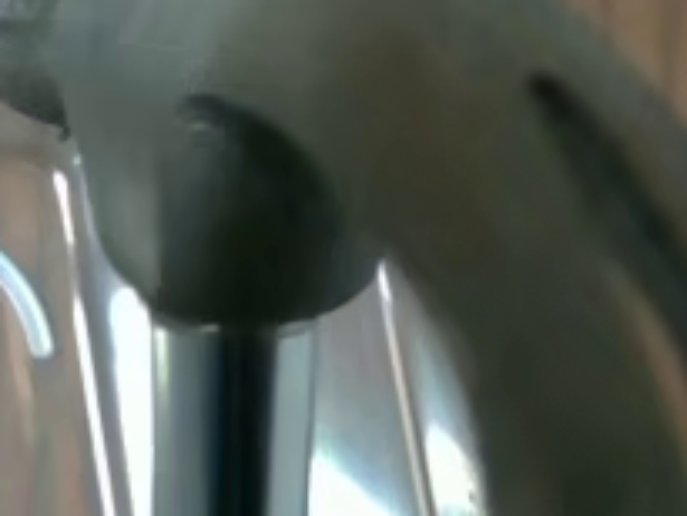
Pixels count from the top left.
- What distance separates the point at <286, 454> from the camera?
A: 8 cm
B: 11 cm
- A
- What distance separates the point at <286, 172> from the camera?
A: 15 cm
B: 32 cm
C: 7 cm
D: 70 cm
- C
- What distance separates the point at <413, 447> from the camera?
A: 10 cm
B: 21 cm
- B
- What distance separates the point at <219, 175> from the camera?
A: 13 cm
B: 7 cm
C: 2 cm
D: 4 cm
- B
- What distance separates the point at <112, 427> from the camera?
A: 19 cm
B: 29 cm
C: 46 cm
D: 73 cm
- A
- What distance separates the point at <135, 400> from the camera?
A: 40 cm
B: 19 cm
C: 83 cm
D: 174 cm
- B
